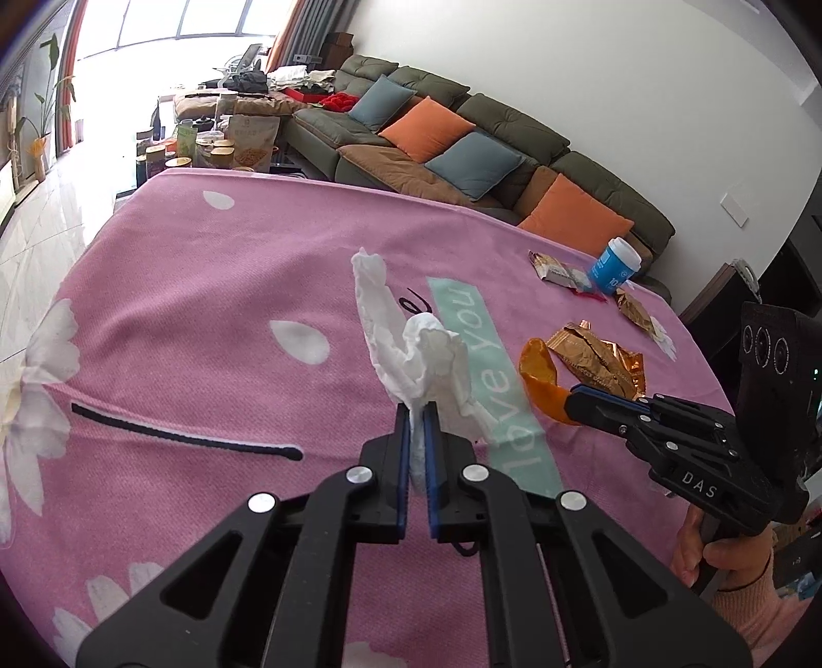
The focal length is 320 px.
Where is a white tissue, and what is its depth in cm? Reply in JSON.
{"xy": [421, 360], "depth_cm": 12.4}
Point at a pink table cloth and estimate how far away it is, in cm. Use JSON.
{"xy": [206, 316], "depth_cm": 12.7}
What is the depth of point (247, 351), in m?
0.129
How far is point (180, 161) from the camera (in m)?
0.587
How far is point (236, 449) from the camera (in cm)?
10.1
